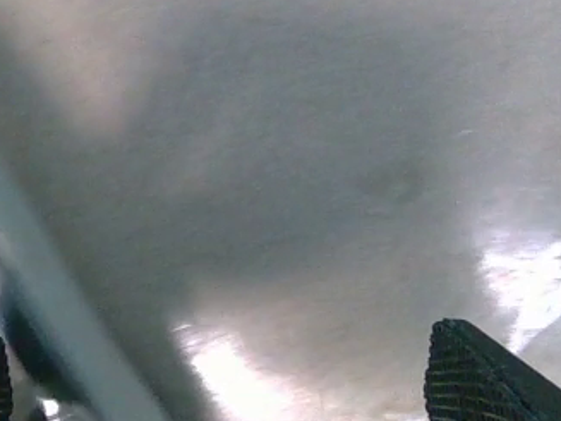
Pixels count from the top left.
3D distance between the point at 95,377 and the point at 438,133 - 0.064 meters
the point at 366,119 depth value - 0.106 meters
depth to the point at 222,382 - 0.119 meters
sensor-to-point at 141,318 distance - 0.116 meters
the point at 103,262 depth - 0.114 meters
